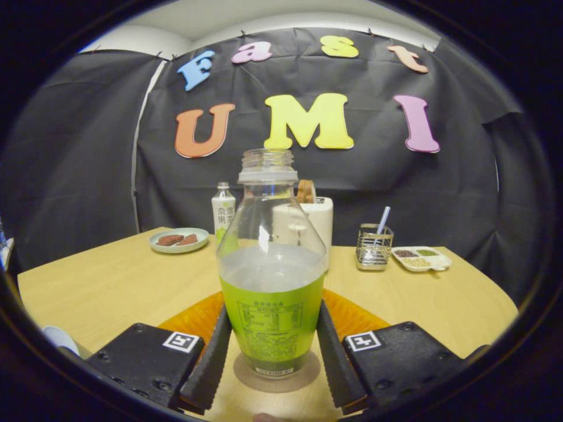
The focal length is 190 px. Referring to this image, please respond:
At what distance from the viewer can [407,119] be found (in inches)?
19.84

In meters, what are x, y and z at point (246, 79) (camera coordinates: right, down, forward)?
(-0.154, -0.701, 0.650)

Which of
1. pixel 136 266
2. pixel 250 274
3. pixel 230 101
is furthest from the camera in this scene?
pixel 230 101

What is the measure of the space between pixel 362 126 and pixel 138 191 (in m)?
1.14

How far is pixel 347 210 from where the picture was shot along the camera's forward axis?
24.59 inches

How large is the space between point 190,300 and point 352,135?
28.23 inches

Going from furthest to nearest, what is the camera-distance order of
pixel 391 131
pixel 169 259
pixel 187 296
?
pixel 391 131, pixel 169 259, pixel 187 296

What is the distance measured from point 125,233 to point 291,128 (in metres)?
1.03

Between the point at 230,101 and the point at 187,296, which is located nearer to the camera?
the point at 187,296

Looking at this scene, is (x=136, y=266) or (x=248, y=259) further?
(x=136, y=266)

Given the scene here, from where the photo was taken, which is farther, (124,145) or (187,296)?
(124,145)

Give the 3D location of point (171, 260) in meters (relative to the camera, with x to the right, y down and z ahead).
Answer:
(-0.293, 0.151, 0.427)

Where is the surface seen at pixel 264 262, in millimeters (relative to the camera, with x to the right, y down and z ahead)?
(-8, 30, 93)

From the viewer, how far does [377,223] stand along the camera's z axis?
601 millimetres

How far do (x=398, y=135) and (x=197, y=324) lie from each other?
75.8cm

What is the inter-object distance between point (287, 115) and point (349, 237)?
0.57 metres

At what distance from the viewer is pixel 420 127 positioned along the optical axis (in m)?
0.49

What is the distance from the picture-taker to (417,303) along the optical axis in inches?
9.35

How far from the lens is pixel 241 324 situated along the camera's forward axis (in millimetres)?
95

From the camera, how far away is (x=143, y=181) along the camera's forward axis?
0.80m

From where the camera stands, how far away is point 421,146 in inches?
19.79

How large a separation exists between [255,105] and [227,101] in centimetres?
15.0

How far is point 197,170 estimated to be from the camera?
73.3 cm
